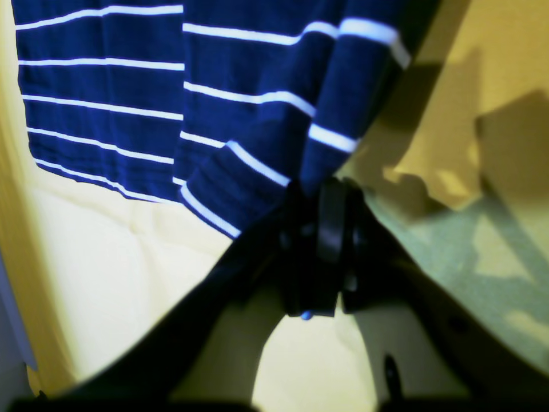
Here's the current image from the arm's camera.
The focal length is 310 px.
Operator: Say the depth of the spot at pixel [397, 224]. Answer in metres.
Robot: 0.136 metres
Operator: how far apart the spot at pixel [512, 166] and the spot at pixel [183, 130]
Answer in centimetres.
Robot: 16.8 centimetres
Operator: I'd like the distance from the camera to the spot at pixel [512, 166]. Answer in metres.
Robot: 0.101 metres
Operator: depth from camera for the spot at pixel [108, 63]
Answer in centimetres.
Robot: 21.1 centimetres
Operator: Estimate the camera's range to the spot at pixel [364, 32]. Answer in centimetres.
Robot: 9.3 centimetres
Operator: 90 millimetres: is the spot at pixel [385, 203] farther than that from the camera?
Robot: Yes
